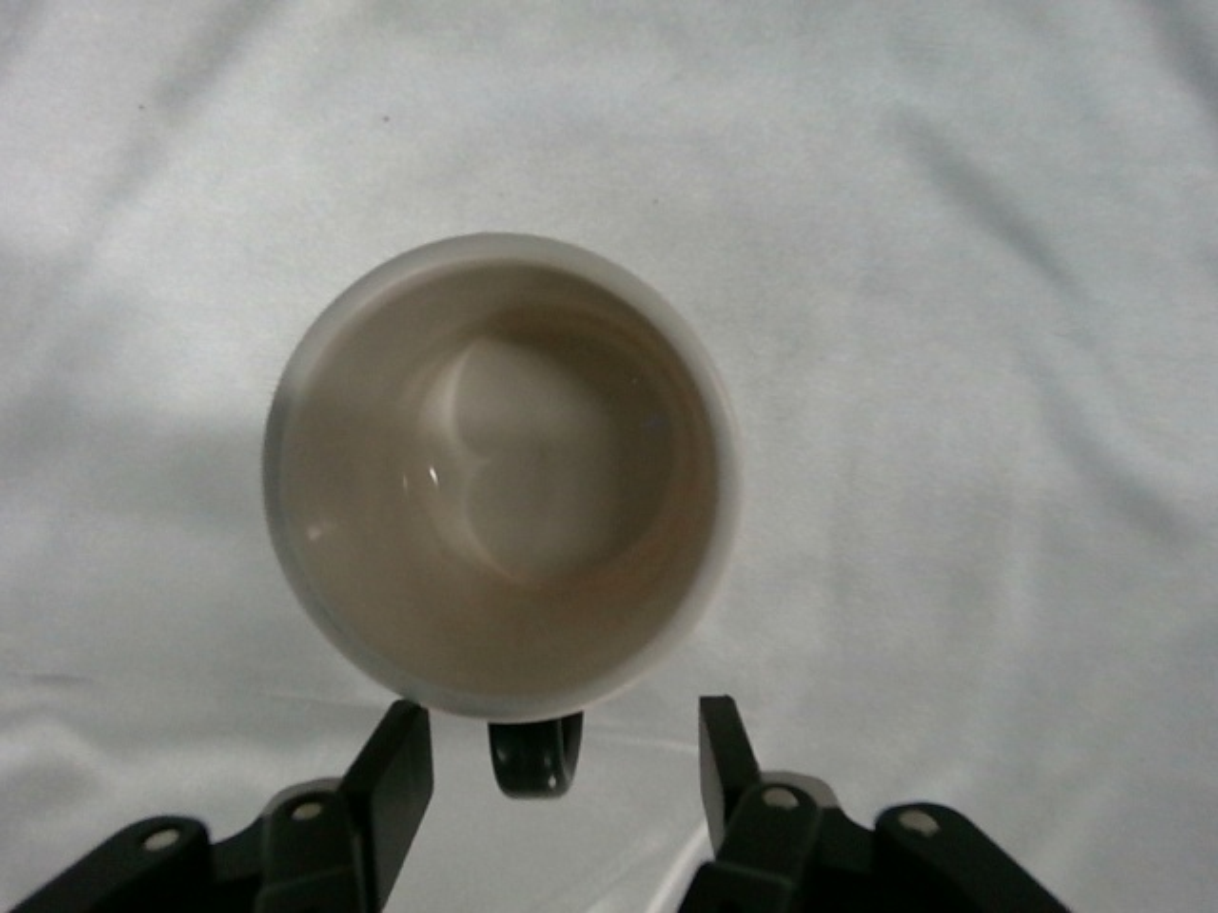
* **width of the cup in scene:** 12.7cm
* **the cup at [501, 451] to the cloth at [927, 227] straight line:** 14.0cm
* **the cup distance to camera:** 20.4cm
